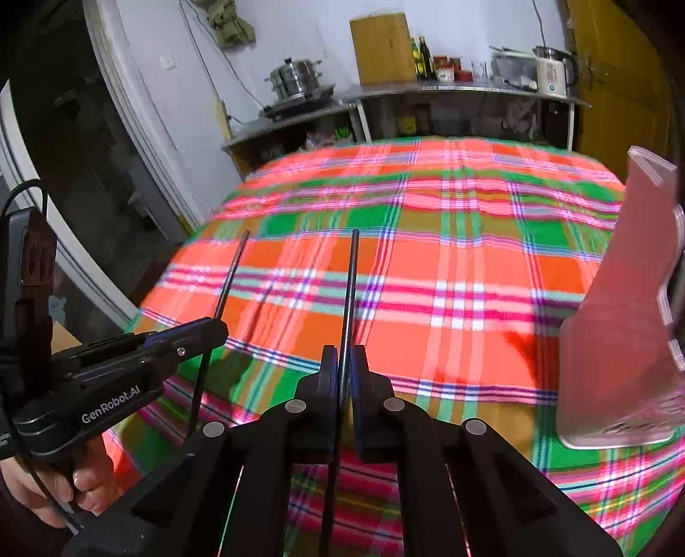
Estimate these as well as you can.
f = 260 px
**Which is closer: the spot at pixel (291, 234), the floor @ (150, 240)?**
the spot at pixel (291, 234)

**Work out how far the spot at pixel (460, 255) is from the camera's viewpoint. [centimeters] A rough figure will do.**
around 21 centimeters

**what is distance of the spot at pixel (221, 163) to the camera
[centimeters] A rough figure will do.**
around 116 centimeters

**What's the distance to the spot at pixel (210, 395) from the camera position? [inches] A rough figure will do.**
around 7 inches

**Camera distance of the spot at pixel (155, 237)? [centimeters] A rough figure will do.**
around 214 centimeters

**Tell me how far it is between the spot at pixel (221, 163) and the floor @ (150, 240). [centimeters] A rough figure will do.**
around 169 centimeters

